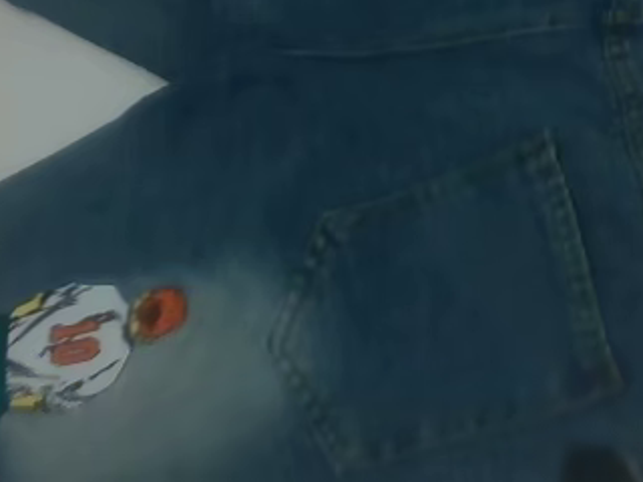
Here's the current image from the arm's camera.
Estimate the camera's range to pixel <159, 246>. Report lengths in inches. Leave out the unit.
21.7
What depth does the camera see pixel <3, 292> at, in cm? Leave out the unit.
58.0
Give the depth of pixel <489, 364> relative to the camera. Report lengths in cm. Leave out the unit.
46.0
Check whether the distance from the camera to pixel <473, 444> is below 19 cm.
no
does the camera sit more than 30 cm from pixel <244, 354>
yes
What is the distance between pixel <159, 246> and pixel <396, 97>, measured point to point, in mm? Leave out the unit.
125
